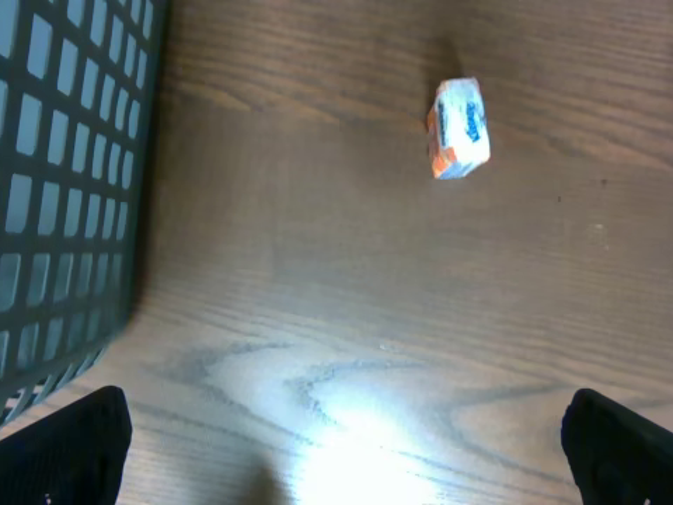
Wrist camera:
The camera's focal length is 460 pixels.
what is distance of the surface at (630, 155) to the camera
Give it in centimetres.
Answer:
Roughly 35.7 cm.
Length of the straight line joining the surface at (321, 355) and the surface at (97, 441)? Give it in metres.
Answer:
Roughly 0.282 m.
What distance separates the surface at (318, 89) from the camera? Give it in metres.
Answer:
Roughly 0.371 m.
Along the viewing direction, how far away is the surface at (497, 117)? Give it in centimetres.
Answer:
Roughly 36.3 cm.
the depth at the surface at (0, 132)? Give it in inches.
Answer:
Roughly 7.5 in.
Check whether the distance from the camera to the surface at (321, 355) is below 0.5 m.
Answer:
Yes.
